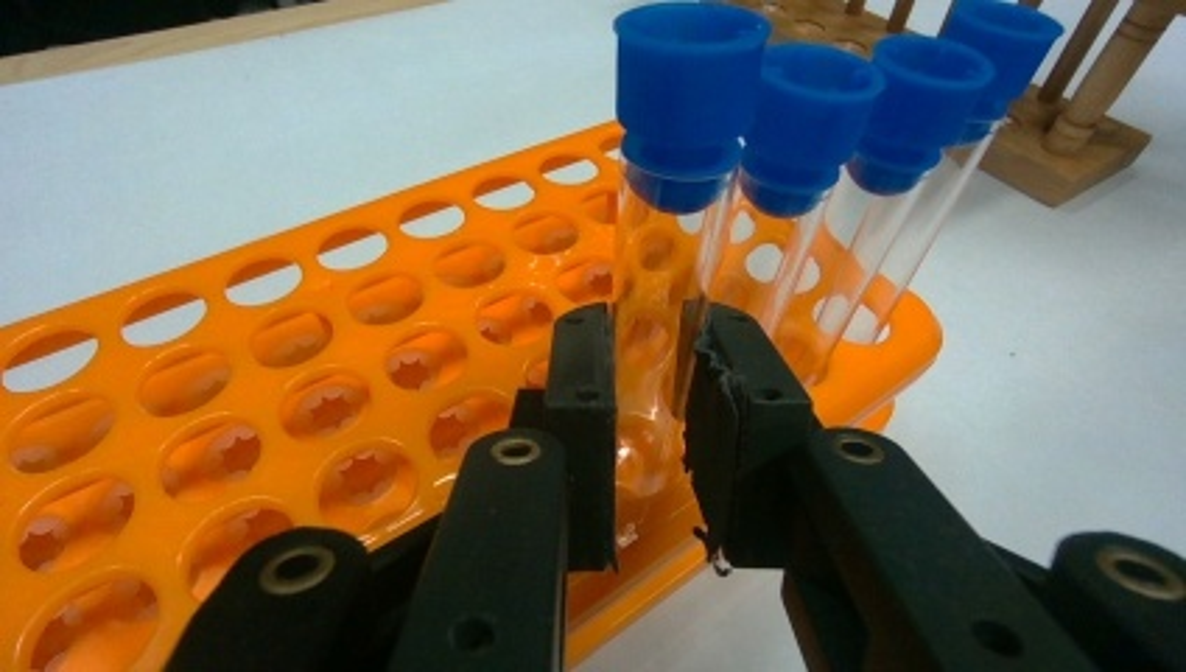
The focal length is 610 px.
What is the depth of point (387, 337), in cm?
13.8
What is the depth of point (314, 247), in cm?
15.7
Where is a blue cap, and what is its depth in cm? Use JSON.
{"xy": [661, 88], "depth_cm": 5.4}
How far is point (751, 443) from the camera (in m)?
0.07
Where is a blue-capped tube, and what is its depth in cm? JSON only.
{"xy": [1002, 29], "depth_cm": 9.1}
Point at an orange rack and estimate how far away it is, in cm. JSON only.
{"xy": [253, 399], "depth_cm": 12.6}
